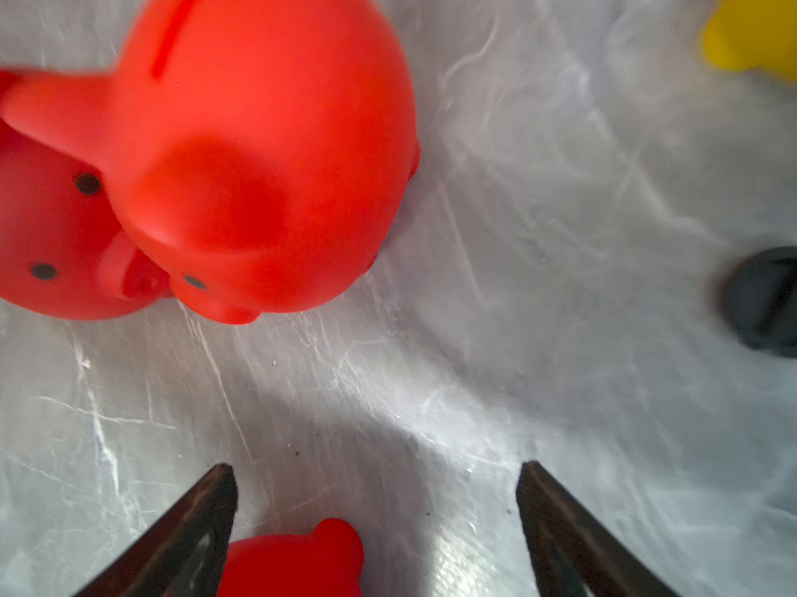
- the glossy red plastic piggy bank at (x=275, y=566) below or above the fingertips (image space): Below
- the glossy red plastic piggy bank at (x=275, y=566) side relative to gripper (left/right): Left
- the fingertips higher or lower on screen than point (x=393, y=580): Higher
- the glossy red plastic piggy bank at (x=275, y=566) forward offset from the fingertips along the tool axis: 0.007 m
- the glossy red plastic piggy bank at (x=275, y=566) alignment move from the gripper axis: Left by 0.039 m and down by 0.055 m
